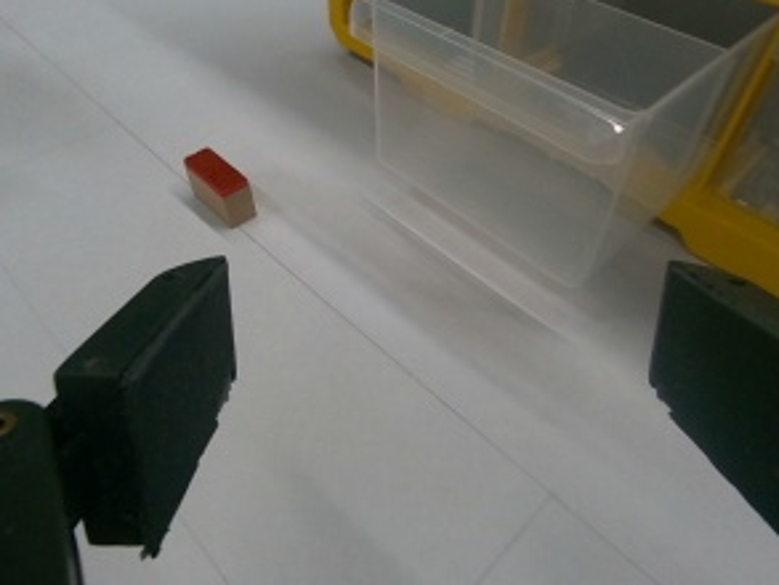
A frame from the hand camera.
Prompt: How much does the small red stamp block measure along its longest side?
Response: About 4.2 centimetres.

